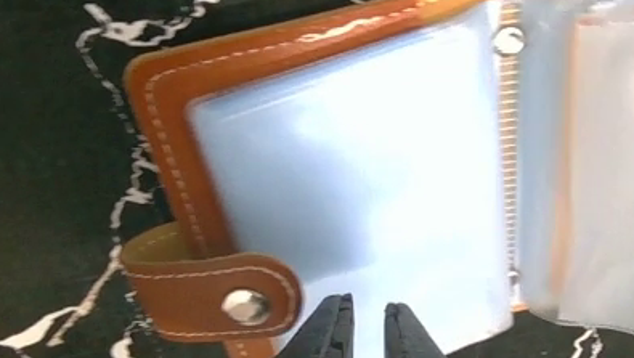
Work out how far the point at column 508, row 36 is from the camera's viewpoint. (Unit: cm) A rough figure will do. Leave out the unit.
14
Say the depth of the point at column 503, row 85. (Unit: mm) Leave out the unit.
152
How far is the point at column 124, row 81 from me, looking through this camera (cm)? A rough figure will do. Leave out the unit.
14
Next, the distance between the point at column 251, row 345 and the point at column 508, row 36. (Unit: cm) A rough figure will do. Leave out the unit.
9
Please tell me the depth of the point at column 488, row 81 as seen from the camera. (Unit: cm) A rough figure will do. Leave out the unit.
15
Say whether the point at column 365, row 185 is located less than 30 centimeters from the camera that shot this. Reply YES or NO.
YES
